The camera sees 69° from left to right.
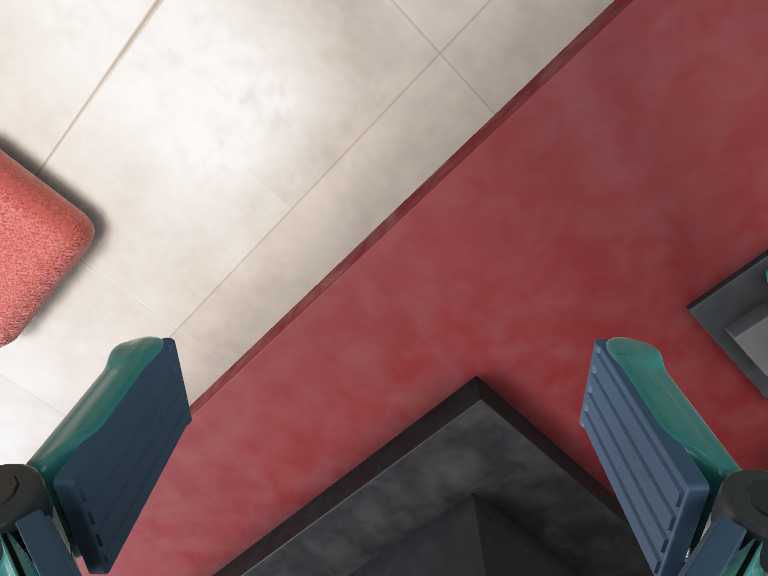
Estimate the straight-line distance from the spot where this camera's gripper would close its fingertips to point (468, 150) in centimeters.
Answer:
44.6

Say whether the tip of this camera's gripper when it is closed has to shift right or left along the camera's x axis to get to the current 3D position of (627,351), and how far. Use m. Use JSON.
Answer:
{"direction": "right", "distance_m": 0.052}

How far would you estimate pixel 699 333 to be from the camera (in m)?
0.621

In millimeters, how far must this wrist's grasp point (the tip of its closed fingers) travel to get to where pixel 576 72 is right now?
456

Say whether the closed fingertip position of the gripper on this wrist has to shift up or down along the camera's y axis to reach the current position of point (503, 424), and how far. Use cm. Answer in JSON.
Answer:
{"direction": "down", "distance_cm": 13.2}

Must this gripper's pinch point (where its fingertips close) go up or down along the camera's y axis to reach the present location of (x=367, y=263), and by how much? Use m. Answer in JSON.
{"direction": "up", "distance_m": 0.048}

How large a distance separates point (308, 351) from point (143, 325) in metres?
1.080

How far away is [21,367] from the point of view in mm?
1627

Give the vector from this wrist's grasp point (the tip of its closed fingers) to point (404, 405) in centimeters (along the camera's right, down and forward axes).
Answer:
(2.5, 12.1, 54.2)

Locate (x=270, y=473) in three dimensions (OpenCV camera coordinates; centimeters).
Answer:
(-14.9, 24.4, 73.3)

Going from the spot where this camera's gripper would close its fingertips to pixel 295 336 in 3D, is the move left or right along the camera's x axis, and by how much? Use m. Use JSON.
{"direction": "left", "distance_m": 0.101}

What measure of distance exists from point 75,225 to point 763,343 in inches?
53.73

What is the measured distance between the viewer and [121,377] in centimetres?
11.5

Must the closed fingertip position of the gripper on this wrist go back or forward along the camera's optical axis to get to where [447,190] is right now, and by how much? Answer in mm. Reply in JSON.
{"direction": "forward", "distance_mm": 416}

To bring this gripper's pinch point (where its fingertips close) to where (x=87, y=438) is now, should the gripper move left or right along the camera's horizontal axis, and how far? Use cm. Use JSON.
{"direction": "left", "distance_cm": 5.3}

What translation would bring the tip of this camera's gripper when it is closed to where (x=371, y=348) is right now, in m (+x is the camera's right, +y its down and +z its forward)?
(-0.014, 0.048, 0.504)

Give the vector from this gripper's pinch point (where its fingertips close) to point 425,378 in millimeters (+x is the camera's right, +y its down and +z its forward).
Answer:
(49, 85, 522)

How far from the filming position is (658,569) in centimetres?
9.9

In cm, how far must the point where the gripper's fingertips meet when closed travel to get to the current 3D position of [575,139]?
46.0
